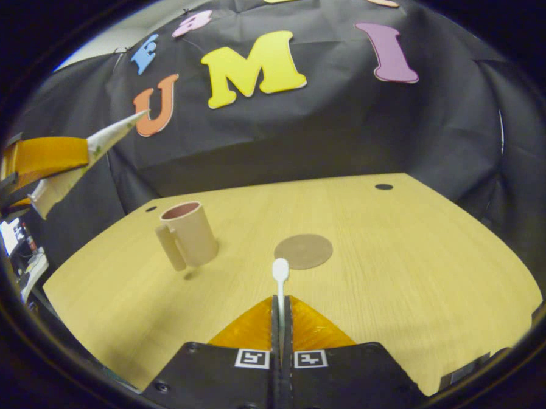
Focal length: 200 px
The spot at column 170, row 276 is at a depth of 28.1 cm.
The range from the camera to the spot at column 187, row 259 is 29.1 cm.
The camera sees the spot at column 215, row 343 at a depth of 7.5 cm.
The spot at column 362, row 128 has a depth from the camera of 53.3 cm.
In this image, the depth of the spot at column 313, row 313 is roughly 10.8 cm.
